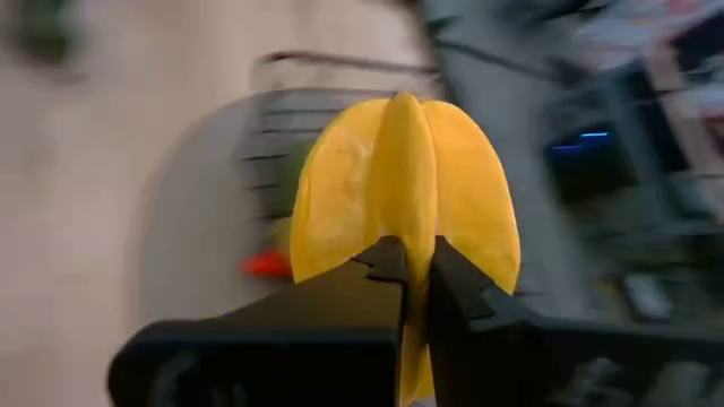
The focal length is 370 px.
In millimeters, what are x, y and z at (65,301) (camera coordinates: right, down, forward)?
(-191, 63, 233)

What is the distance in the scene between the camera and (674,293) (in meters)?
2.767

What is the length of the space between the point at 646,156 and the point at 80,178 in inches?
121.64

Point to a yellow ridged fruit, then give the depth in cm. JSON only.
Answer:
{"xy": [402, 182], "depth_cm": 10.3}

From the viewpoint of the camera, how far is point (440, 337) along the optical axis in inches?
3.12

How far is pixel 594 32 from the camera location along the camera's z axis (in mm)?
3797

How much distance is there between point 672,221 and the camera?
2.436 m

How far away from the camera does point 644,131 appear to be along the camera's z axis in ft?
8.169

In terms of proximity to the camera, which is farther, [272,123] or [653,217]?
[653,217]

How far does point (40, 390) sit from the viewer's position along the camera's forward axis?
215 mm

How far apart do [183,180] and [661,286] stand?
352.4 cm

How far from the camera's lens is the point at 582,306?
2.399m

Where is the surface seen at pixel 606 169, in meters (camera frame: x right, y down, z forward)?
(1.694, -0.235, 2.525)

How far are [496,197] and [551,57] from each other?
4.229 meters

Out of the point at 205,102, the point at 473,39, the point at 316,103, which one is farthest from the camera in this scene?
the point at 473,39

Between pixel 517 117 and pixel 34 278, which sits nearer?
pixel 34 278

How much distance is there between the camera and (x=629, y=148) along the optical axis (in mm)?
2495

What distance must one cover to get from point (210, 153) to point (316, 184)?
24.0 centimetres
